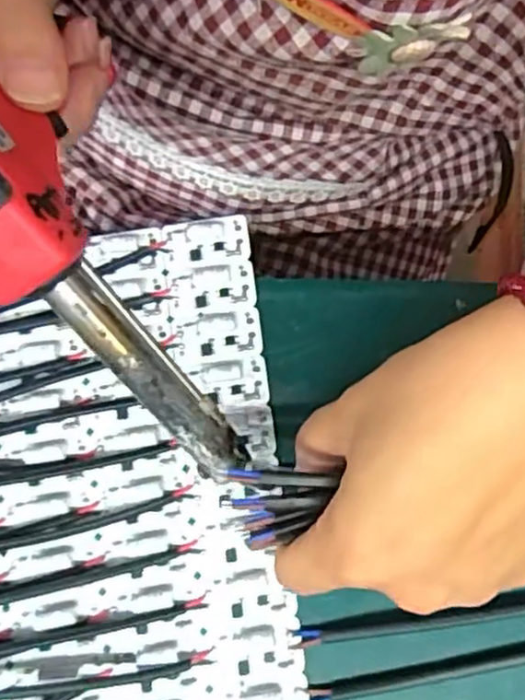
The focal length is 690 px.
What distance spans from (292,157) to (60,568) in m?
0.219

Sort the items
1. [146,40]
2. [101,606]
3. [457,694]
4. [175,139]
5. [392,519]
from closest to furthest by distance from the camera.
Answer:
[392,519], [457,694], [101,606], [146,40], [175,139]

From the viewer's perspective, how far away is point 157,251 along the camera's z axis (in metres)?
0.293

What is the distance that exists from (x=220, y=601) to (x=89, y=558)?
52 mm

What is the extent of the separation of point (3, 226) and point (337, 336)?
130mm

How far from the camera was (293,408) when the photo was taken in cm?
27.5

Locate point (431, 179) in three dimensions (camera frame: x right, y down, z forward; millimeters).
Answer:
(104, -104, 409)

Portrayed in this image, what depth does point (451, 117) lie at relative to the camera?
1.049ft

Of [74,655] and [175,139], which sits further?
[175,139]

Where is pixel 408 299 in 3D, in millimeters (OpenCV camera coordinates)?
(60, -21, 275)

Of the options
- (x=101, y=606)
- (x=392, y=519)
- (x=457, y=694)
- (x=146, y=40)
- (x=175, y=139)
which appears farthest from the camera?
(x=175, y=139)

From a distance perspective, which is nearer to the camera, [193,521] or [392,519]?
[392,519]

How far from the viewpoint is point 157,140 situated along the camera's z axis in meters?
0.361

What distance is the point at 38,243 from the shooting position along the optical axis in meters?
0.199

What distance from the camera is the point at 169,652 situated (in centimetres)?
25.9

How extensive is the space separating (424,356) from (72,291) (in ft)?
0.340

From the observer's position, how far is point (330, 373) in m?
0.276

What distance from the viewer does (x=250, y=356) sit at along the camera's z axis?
0.279m

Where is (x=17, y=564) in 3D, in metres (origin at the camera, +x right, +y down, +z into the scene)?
(-0.088, 0.079, 0.277)

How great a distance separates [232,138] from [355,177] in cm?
7.6

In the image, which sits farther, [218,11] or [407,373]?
[218,11]

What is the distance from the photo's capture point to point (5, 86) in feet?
0.719

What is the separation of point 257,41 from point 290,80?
0.033m
